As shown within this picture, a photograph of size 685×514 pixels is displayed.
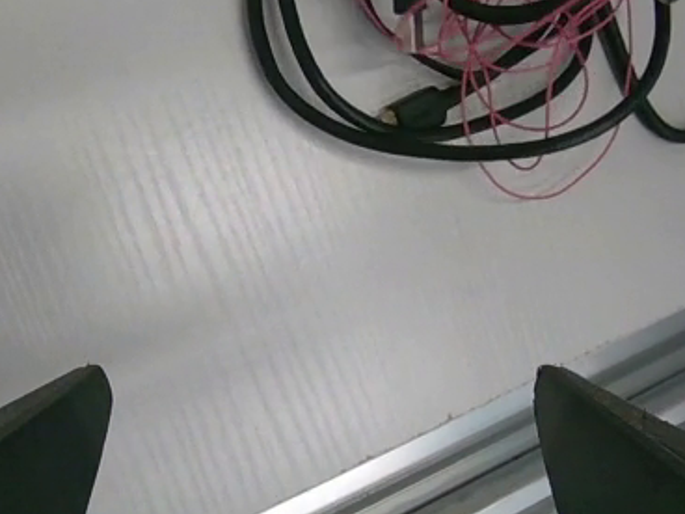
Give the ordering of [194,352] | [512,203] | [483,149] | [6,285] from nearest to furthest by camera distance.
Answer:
[6,285]
[194,352]
[483,149]
[512,203]

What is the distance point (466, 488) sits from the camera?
11.52 inches

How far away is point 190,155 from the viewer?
0.812 ft

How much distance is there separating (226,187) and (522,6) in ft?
0.436

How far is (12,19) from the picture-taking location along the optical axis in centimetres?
22.7

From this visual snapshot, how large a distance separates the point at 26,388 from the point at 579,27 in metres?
0.250

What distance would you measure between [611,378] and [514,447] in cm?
5.6

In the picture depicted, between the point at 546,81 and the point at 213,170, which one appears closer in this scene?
the point at 213,170

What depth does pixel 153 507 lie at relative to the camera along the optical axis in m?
0.245

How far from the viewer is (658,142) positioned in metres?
0.322

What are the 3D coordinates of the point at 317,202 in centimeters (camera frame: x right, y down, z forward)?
(-1.1, -1.9, 26.5)

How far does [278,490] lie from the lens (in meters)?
0.261

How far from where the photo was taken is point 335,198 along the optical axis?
267mm

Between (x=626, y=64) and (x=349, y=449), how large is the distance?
194mm

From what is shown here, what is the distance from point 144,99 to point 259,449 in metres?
0.128

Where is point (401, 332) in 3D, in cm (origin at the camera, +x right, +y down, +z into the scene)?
(2.1, 3.0, 27.8)

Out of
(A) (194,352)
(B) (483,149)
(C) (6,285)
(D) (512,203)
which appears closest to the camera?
(C) (6,285)

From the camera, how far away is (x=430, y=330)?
0.929ft

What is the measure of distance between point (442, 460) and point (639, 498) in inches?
7.67

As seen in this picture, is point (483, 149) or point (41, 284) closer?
point (41, 284)

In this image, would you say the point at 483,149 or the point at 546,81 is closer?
the point at 483,149

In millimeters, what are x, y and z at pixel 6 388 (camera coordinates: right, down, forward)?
(-109, 43, 227)

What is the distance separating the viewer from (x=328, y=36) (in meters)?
0.265
